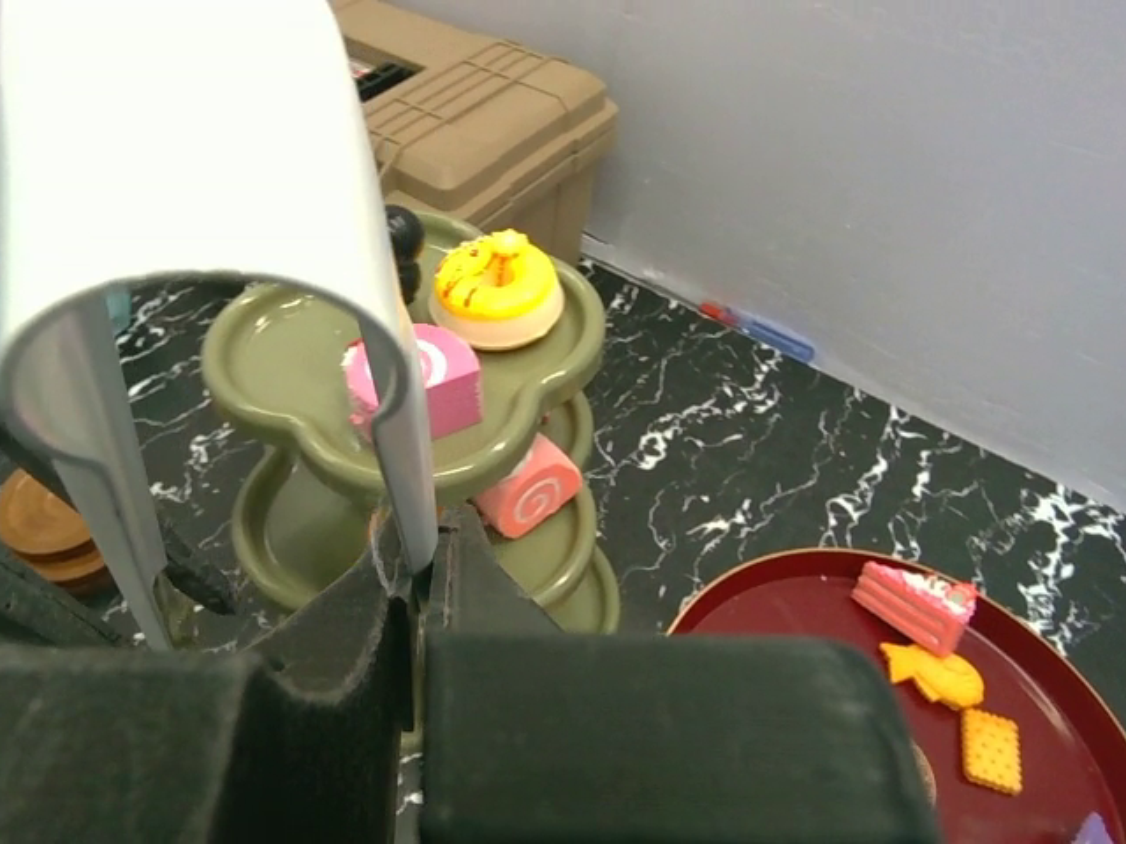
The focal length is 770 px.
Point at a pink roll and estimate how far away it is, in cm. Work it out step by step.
Position in the image: (523, 500)
Edges: (494, 527), (565, 456)
Size in pixels = √((565 - 494)² + (527 - 456)²) = 100 px
Actual size ≈ 5.7 cm
Distance from the camera = focal length · actual size / size in pixels = 770 · 5.7 / 100 = 43.9 cm
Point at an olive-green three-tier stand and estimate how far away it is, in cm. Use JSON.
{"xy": [280, 334], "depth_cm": 40.6}
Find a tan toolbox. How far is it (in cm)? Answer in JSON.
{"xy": [488, 115], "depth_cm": 60.2}
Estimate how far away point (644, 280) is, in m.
0.801
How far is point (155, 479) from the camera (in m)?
0.651
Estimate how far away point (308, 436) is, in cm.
34.5
